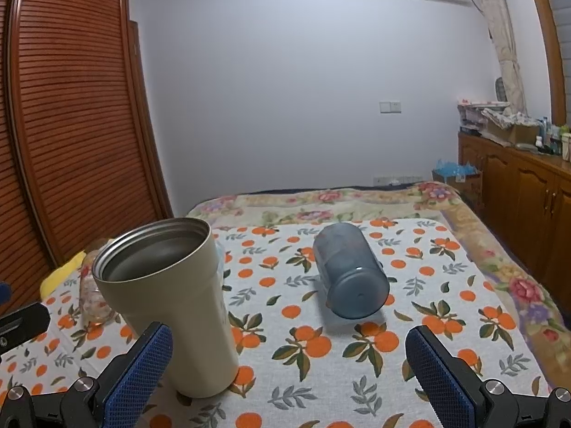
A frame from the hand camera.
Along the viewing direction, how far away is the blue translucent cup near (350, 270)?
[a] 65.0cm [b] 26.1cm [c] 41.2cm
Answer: b
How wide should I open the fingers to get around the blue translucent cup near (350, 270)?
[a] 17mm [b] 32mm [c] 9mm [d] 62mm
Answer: d
